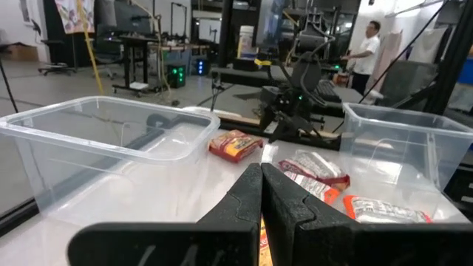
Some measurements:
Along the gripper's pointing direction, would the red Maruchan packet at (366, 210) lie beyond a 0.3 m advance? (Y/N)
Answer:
N.
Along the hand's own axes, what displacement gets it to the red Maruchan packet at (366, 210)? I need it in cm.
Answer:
Using the gripper's own axes, the move from the fingertips to the red Maruchan packet at (366, 210) is 20.6 cm to the right, 20.1 cm down and 23.9 cm forward.
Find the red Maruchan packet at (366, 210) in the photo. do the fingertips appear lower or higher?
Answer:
In the photo, the fingertips appear higher than the red Maruchan packet at (366, 210).
